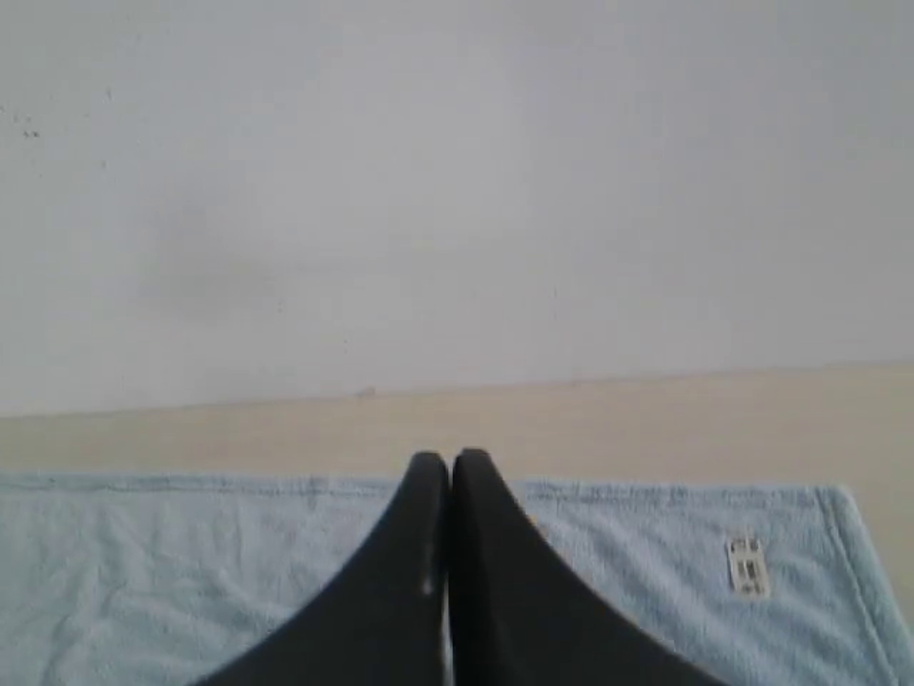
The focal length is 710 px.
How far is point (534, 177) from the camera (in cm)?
65.0
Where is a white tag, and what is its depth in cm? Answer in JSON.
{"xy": [744, 550], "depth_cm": 46.2}
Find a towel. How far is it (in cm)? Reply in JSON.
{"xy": [140, 579], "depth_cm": 52.4}
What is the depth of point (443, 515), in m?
0.10
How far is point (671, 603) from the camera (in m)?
0.43
